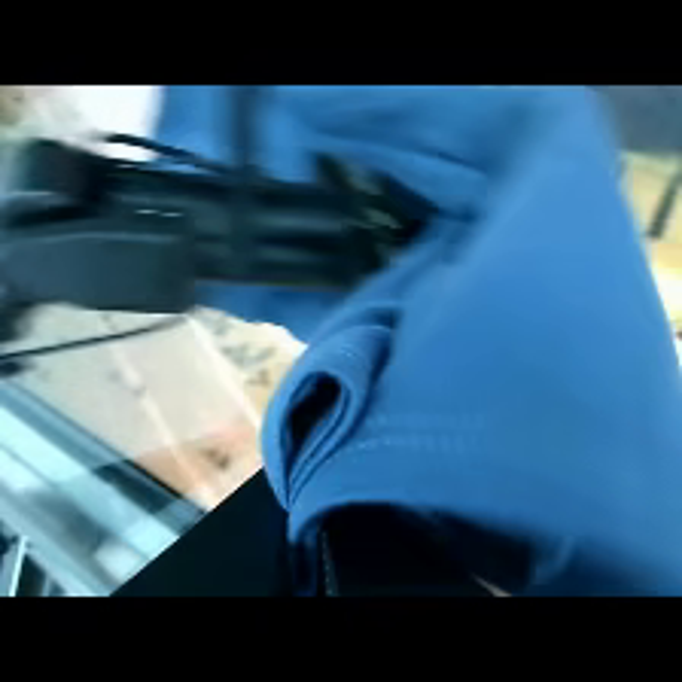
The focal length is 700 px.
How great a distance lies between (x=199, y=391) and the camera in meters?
0.669

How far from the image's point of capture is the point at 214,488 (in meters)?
0.665

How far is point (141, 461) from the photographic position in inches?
28.38

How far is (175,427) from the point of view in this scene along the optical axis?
69.4 centimetres

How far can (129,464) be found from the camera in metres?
0.729
